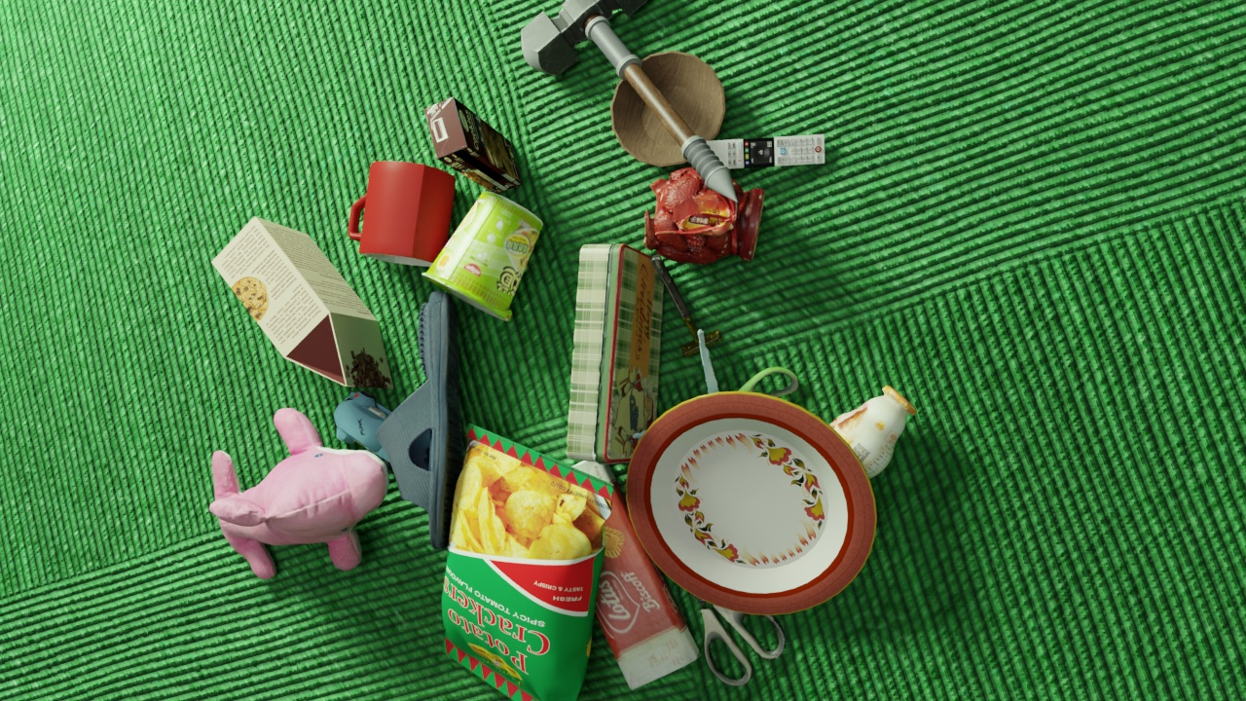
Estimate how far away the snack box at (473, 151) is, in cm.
89.5
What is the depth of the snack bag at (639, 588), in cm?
88.5
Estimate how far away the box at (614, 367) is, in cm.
85.7
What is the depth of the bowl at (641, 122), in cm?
90.3
